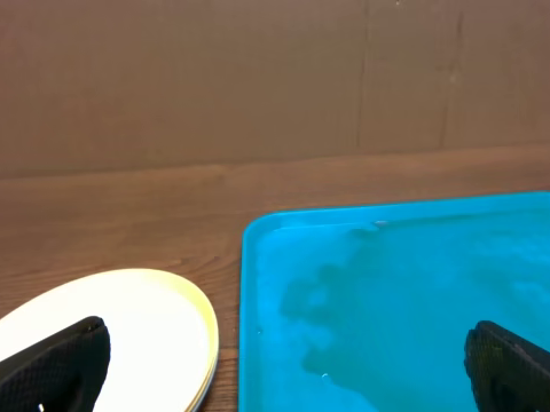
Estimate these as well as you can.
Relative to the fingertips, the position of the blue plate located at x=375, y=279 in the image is higher.
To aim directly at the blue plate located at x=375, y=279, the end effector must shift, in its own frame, down.
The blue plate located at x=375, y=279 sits 27 cm from the gripper's fingertips.
